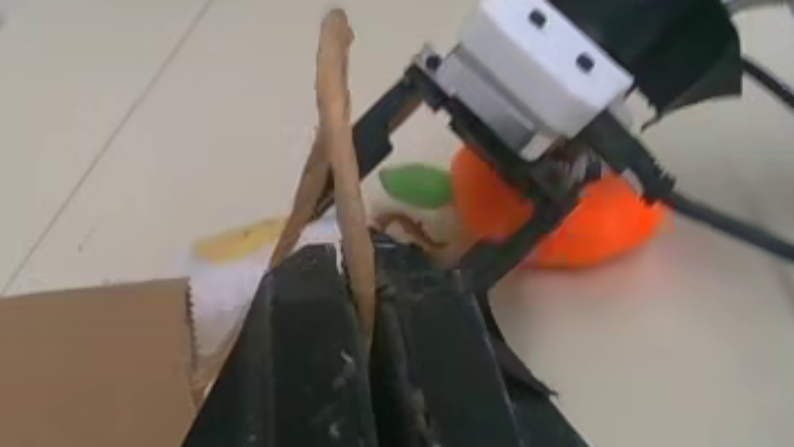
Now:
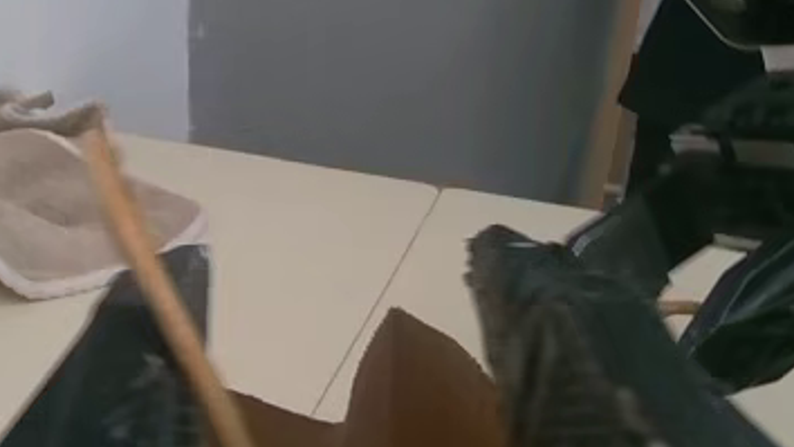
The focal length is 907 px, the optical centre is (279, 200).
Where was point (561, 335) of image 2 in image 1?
on the gripper
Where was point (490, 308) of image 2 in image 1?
on the gripper
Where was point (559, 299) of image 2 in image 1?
on the gripper
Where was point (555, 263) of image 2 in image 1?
on the gripper
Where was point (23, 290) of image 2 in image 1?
out of view
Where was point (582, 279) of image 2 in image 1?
on the gripper
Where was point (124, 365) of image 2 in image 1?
on the gripper
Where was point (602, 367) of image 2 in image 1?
on the gripper
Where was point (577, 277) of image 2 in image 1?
on the gripper
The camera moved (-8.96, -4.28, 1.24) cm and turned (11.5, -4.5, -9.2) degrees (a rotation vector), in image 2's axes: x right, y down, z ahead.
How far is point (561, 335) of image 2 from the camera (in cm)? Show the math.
Same point in image 1: it moves with the camera, so can't triangulate
Depth ≈ 7.6 cm
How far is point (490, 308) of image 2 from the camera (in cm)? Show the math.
Same point in image 1: it moves with the camera, so can't triangulate
Depth ≈ 9.4 cm
